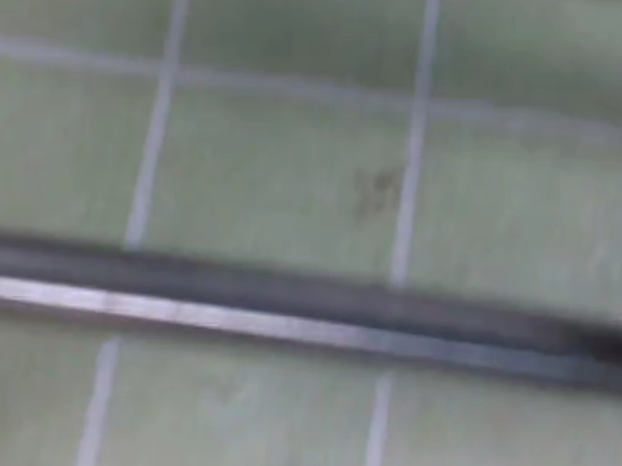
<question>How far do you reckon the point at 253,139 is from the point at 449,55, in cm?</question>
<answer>4.2 cm</answer>
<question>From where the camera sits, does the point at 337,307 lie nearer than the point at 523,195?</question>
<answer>yes</answer>
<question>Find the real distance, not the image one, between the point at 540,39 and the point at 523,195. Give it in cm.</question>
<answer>3.3 cm</answer>
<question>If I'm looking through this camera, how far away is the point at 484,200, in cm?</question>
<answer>26.5 cm</answer>
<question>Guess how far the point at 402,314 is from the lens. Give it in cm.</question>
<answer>18.7 cm</answer>
